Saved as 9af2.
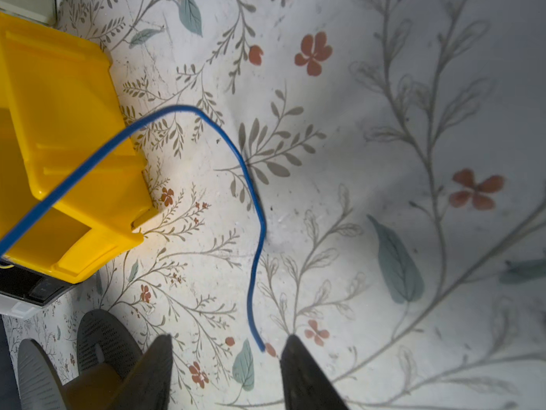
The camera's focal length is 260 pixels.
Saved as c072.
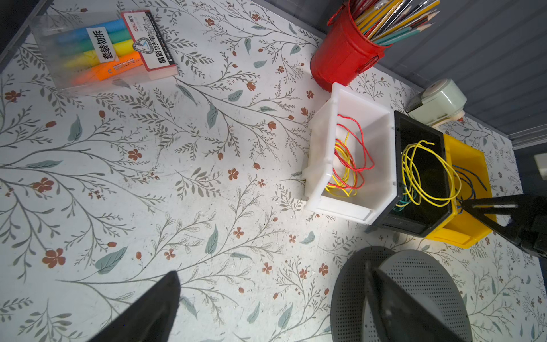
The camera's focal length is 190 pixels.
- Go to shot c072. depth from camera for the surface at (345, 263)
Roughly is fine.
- About 32 cm.
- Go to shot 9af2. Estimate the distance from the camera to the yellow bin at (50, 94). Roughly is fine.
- It's roughly 14 cm from the lens.
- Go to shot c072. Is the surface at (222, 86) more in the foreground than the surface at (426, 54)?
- yes
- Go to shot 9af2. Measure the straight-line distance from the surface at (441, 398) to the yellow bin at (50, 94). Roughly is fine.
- ~25 cm
